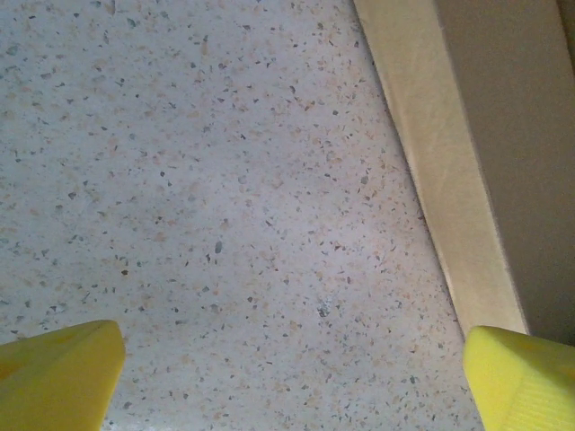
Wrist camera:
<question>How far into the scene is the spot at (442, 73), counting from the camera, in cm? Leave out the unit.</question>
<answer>14.5</answer>
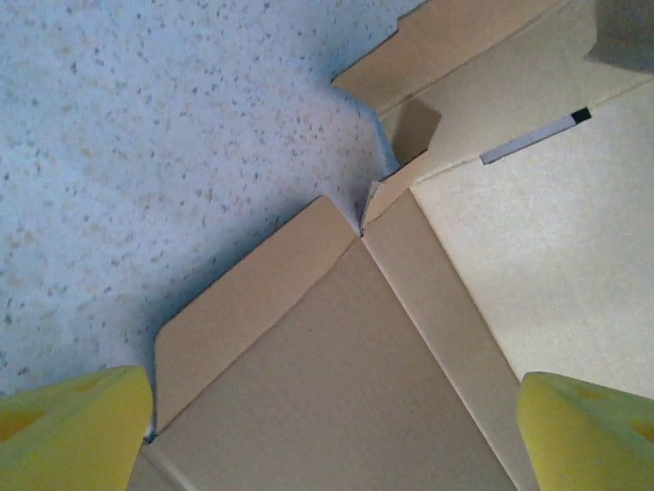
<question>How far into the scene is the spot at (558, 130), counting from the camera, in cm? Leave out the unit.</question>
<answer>21.4</answer>
